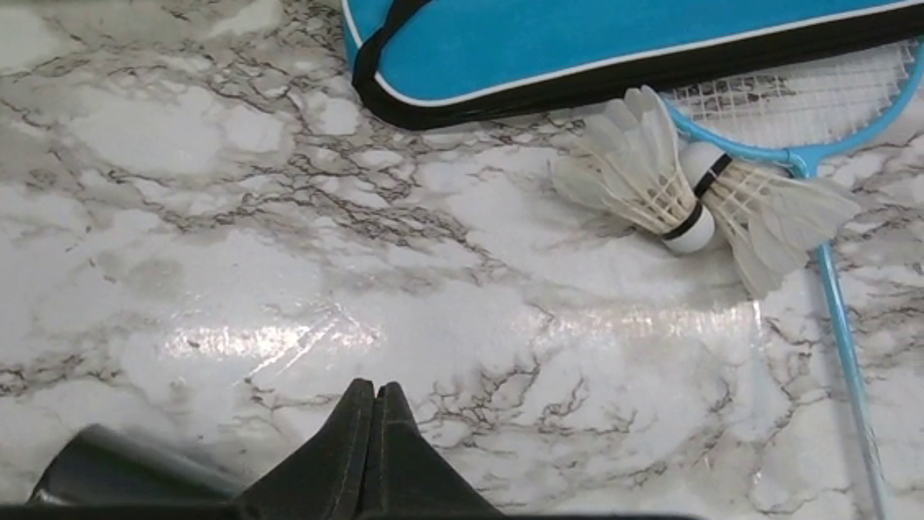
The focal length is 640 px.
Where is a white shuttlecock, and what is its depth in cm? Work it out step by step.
Pixel: (631, 177)
Edge pixels: (580, 204), (678, 163)
Size in the image = √((678 - 580)² + (204 - 163)²) = 106 px
Actual size ≈ 4.9 cm
Distance = focal length · actual size / size in the image = 640 · 4.9 / 106 = 29.6 cm
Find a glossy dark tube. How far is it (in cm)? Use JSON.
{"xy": [102, 468], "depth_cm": 27.2}
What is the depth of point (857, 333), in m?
0.343
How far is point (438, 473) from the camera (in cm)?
9.1
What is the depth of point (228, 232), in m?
0.330
